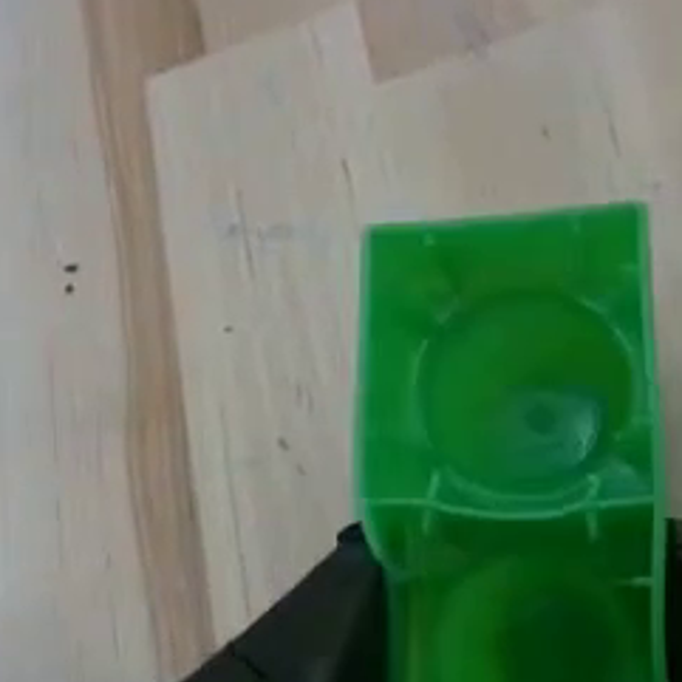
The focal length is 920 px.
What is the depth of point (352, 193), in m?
0.154
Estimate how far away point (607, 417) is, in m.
0.100
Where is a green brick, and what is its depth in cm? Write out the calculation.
Pixel: (510, 499)
Edge pixels: (369, 543), (666, 523)
Size in the image = sqrt((666 - 369)^2 + (543 - 523)^2) = 298 px
True size: about 3.1 cm
Distance = focal length * true size / size in the image = 920 * 3.1 / 298 = 9.6 cm
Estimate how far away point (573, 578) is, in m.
0.095
